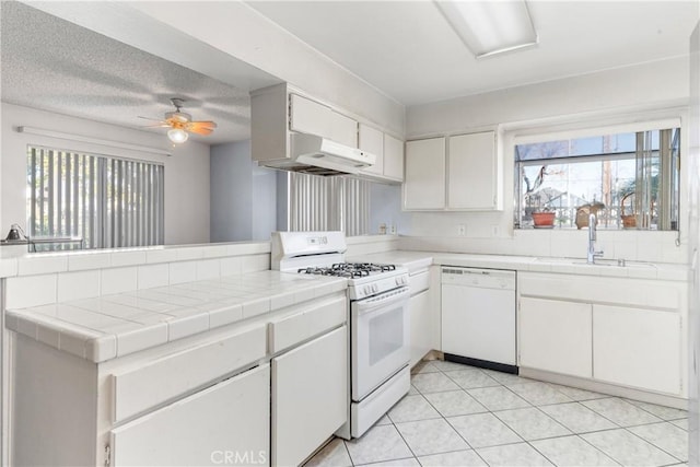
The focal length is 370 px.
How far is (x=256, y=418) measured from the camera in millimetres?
1429

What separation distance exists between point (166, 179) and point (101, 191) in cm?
93

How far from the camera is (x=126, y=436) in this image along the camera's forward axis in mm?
1013

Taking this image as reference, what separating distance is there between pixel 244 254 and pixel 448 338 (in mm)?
1842

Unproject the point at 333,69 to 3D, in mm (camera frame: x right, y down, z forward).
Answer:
(-125, -1211, 2721)

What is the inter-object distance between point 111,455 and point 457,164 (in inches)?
126

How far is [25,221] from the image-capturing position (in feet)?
13.9

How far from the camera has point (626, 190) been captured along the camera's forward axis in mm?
3000

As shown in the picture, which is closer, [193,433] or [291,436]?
[193,433]

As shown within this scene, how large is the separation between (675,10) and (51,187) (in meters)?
5.97

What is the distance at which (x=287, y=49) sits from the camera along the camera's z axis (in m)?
2.28

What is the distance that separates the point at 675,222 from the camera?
2799 mm

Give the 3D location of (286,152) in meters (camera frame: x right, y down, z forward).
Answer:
(-0.40, -0.51, 2.30)

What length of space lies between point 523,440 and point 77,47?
3974mm

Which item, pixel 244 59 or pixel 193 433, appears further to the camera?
pixel 244 59

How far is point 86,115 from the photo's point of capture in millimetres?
4555

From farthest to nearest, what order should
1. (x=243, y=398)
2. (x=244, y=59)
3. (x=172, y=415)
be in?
(x=244, y=59) → (x=243, y=398) → (x=172, y=415)

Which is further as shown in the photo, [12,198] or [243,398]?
[12,198]

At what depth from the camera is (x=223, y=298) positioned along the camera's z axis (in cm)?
148

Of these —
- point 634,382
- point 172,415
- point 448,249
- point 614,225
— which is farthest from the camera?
point 448,249

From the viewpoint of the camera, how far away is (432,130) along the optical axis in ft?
11.8

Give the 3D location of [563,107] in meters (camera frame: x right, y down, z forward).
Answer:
(1.74, -1.02, 3.00)

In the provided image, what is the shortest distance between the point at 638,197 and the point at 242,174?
16.6ft
